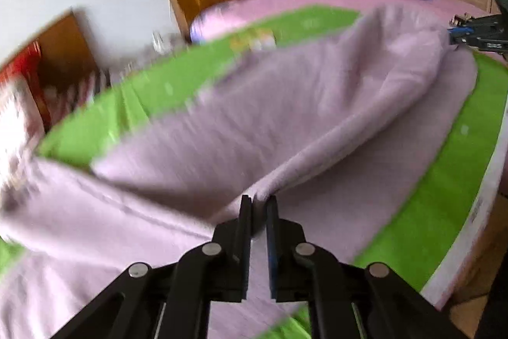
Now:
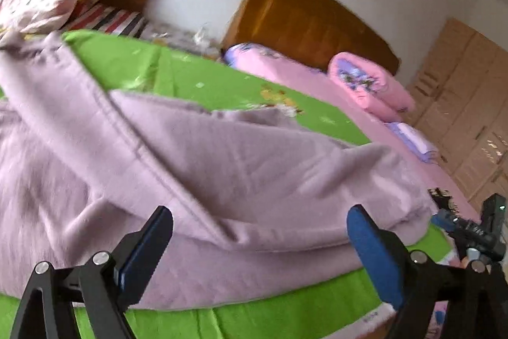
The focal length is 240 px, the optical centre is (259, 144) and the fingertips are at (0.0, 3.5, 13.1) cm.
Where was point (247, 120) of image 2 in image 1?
[223, 89]
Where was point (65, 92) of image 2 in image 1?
[60, 202]
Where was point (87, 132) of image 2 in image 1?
[86, 223]
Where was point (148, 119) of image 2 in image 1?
[127, 166]
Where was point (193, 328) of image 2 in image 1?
out of view
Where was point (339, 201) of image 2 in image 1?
[369, 94]
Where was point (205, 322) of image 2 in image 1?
[292, 334]
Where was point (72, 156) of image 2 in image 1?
[87, 254]
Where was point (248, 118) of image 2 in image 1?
[224, 85]
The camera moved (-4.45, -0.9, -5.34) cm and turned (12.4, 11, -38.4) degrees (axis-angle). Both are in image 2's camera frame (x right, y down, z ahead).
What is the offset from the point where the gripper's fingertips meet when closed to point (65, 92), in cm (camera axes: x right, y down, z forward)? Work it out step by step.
Same point in image 1: (60, 202)
Lens distortion: too large to triangulate
Estimated depth ≈ 21.4 cm
Right of the camera ≈ -23.6 cm
Down from the camera ≈ -6.3 cm
From the fingertips = (right, down, depth) − fingertips = (-23.6, -6.3, 21.4) − (0.0, 3.5, 13.1) = (-23.6, -9.8, 8.3) cm
Is that point where the fingertips would close? no
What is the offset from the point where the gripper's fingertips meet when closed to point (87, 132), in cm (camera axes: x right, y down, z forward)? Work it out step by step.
Same point in image 1: (86, 223)
Lens distortion: too large to triangulate
Estimated depth ≈ 19.6 cm
Right of the camera ≈ -17.5 cm
Down from the camera ≈ -1.2 cm
From the fingertips = (right, down, depth) − fingertips = (-17.5, -1.2, 19.6) − (0.0, 3.5, 13.1) = (-17.5, -4.7, 6.5) cm
Is that point where the fingertips would close? no
